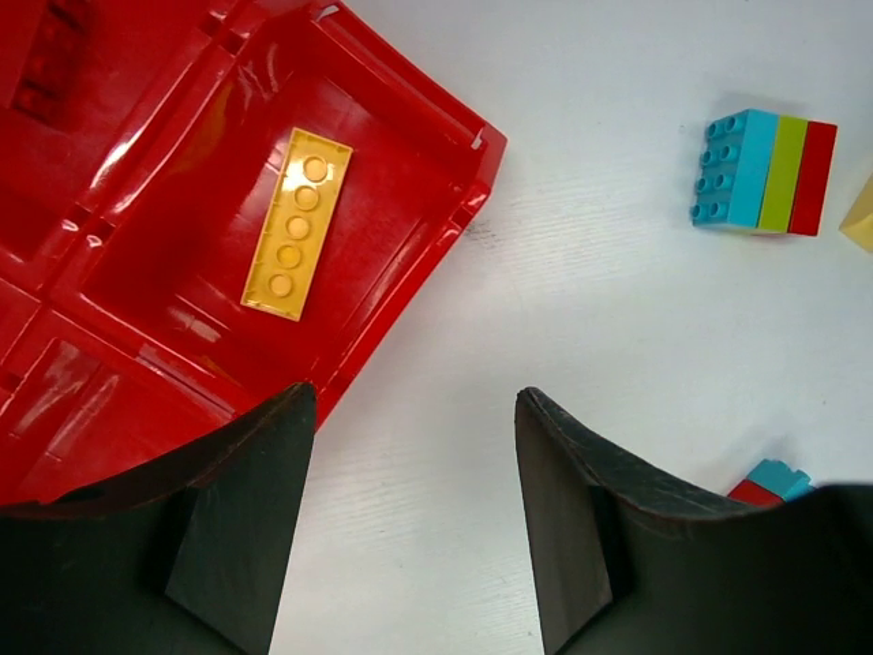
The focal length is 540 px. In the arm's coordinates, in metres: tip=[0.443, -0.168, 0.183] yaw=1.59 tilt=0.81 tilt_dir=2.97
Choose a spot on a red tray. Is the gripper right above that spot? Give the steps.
Red tray: at (131, 344)
Where the gripper would land: (380, 358)
Gap right in the picture ≈ -0.099 m
Gap up in the picture ≈ 0.008 m
Picture right, in the arm's axes = (cos(yaw), sin(yaw)) = (cos(1.59), sin(1.59)) = (-0.019, 1.000)
Picture up, in the arm's axes = (-sin(yaw), cos(yaw)) = (-1.000, -0.019)
Move = gap right × picture right + gap up × picture up = -0.099 × (-0.019, 1.000) + 0.008 × (-1.000, -0.019) = (-0.006, -0.099) m
Goal = tip + move = (0.443, -0.168) + (-0.006, -0.099) = (0.437, -0.267) m
Length of the move = √((-0.006)² + (-0.099)²) = 0.099 m
Lined up (within 0.02 m)? 0.099 ≥ 0.02, so no
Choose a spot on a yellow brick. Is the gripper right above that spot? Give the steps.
Yellow brick: at (317, 160)
Where the gripper would land: (380, 358)
Gap right in the picture ≈ -0.026 m
Gap up in the picture ≈ 0.096 m
Picture right, in the arm's axes = (cos(yaw), sin(yaw)) = (cos(1.59), sin(1.59)) = (-0.019, 1.000)
Picture up, in the arm's axes = (-sin(yaw), cos(yaw)) = (-1.000, -0.019)
Move = gap right × picture right + gap up × picture up = -0.026 × (-0.019, 1.000) + 0.096 × (-1.000, -0.019) = (-0.096, -0.028) m
Goal = tip + move = (0.443, -0.168) + (-0.096, -0.028) = (0.347, -0.196) m
Length of the move = √((-0.096)² + (-0.028)²) = 0.100 m
Lined up (within 0.02 m)? 0.100 ≥ 0.02, so no
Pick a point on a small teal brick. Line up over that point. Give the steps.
Small teal brick: at (741, 139)
Where the gripper would land: (380, 358)
Gap right in the picture ≈ 0.204 m
Gap up in the picture ≈ 0.112 m
Picture right, in the arm's axes = (cos(yaw), sin(yaw)) = (cos(1.59), sin(1.59)) = (-0.019, 1.000)
Picture up, in the arm's axes = (-sin(yaw), cos(yaw)) = (-1.000, -0.019)
Move = gap right × picture right + gap up × picture up = 0.204 × (-0.019, 1.000) + 0.112 × (-1.000, -0.019) = (-0.116, 0.202) m
Goal = tip + move = (0.443, -0.168) + (-0.116, 0.202) = (0.327, 0.034) m
Length of the move = √((-0.116)² + 0.202²) = 0.233 m
Already lined up (within 0.02 m)? 0.233 ≥ 0.02, so no
